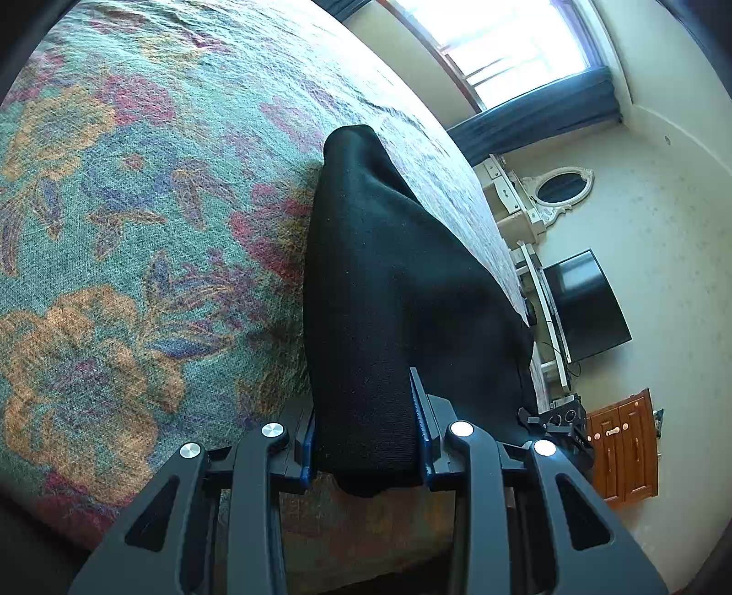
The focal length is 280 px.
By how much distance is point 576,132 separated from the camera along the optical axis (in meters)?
2.246

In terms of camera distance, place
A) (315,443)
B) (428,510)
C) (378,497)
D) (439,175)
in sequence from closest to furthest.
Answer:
(315,443) → (378,497) → (428,510) → (439,175)

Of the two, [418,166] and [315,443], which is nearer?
[315,443]

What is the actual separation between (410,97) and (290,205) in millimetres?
1147

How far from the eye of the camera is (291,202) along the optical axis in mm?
167

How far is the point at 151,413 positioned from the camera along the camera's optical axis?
71mm

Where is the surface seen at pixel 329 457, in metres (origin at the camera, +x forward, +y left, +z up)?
(0.079, 0.012, -0.047)

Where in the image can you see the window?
(513, 46)

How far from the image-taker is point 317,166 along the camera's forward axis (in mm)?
207

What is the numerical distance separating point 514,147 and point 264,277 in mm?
3660

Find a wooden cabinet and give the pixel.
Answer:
[622,449]

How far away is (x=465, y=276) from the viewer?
0.224 m

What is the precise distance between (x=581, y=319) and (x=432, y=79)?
2.852 meters

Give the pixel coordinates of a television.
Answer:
(581, 307)

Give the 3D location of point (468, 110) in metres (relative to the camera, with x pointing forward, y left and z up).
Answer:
(2.566, -1.210, 2.345)

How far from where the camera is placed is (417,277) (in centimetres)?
17.4

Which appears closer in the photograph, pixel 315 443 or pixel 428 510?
pixel 315 443

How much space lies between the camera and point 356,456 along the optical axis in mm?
79

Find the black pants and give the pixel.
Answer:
(389, 284)

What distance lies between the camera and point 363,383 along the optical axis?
9.4 centimetres

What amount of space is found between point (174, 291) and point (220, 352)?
0.104 ft

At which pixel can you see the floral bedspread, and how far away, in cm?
(137, 229), 8.5 cm
